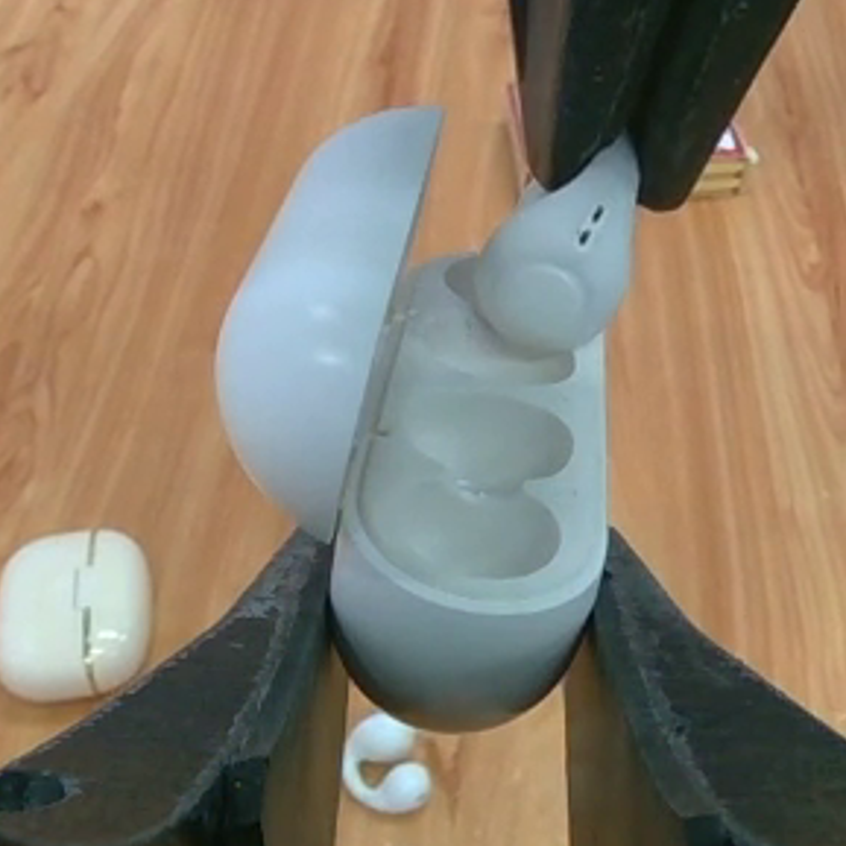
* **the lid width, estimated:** 0.5 inches
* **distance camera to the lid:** 4.2 inches
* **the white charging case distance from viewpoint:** 4.8 inches
